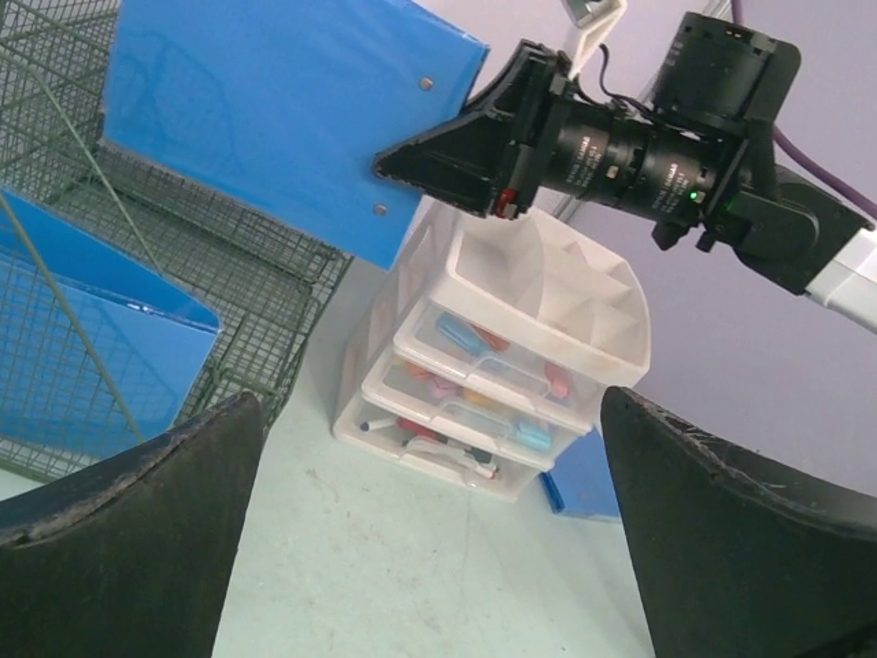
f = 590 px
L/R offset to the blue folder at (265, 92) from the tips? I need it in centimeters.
Looks like 10.5 cm to the left.

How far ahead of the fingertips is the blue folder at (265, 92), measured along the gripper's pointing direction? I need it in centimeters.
26.9 cm from the fingertips.

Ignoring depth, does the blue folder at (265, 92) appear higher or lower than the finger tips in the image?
The blue folder at (265, 92) is higher in the image.

